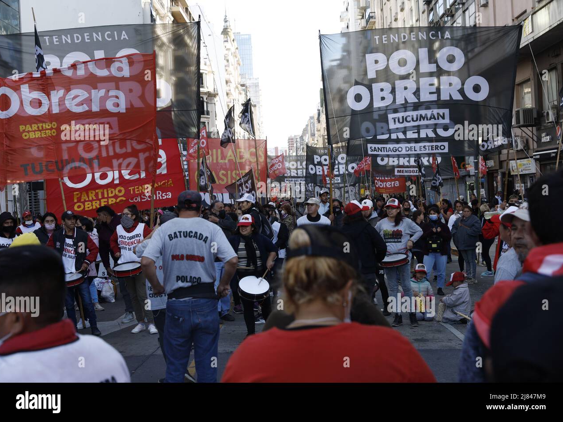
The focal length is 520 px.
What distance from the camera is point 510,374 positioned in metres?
1.50

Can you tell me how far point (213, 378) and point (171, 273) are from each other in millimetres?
941

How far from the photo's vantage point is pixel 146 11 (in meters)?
37.9

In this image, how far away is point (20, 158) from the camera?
8206 millimetres

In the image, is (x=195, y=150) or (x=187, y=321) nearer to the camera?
(x=187, y=321)

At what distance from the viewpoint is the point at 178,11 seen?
181 feet

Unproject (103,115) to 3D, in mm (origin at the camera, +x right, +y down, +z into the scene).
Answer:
(-2707, -1447, 7946)

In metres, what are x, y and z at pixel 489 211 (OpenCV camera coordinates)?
(6.44, 0.01, 16.15)

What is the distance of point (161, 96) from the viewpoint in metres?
10.1

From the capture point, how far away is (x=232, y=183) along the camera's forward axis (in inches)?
827

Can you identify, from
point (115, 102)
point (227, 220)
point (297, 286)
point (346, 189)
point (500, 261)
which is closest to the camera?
point (297, 286)

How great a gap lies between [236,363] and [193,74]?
8.74 m

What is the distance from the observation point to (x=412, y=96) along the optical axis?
28.9ft

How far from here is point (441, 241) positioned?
1079 centimetres

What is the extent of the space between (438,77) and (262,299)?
4.91 meters

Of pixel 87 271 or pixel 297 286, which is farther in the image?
pixel 87 271

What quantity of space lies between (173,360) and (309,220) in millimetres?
5044

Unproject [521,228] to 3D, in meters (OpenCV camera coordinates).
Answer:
(1.71, 0.12, 3.72)

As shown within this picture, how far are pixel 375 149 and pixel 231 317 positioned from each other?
382cm

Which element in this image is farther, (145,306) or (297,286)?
(145,306)

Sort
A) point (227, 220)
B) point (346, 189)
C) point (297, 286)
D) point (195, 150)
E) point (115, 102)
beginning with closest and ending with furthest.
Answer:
point (297, 286)
point (115, 102)
point (227, 220)
point (195, 150)
point (346, 189)

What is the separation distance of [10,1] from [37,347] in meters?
31.1

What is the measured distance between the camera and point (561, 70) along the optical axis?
21.8m
